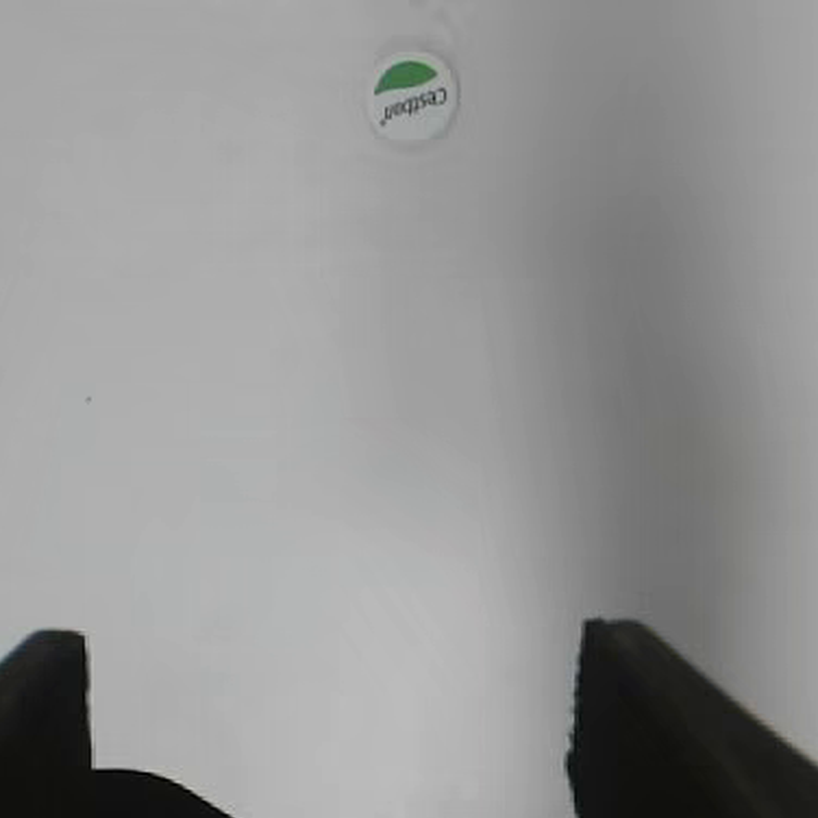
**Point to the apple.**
not in view

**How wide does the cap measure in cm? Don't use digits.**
three centimetres

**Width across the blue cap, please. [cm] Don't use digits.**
not in the image

